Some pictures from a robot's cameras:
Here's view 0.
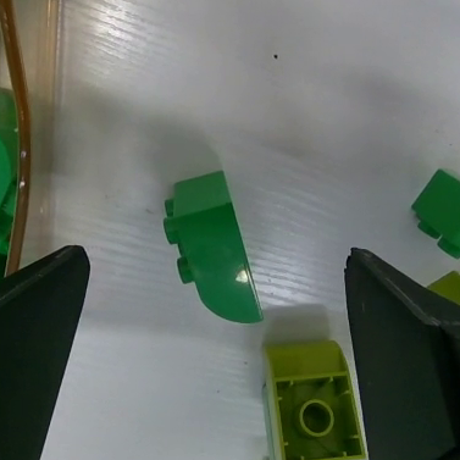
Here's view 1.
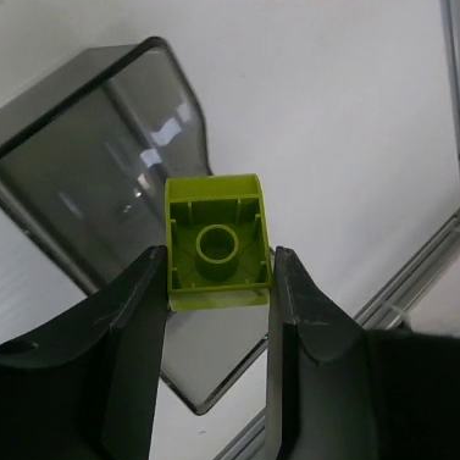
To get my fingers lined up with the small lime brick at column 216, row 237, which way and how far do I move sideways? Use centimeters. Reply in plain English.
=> Seen from the wrist camera, the small lime brick at column 216, row 237 is offset from the fingertips by 0.3 centimeters right.
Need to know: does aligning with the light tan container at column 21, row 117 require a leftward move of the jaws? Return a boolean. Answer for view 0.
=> true
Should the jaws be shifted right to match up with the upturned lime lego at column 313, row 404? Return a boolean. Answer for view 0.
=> true
